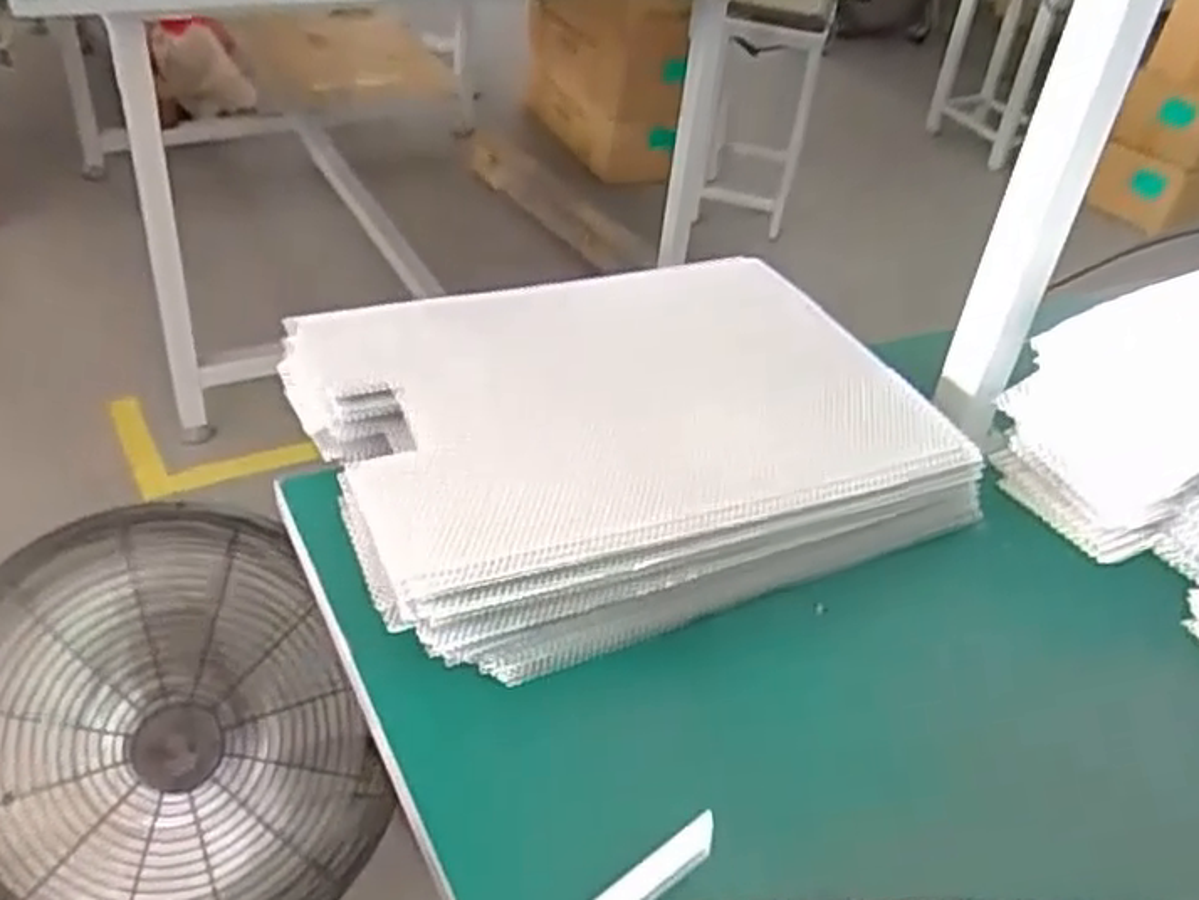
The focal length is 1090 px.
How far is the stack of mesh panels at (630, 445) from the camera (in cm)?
67.1
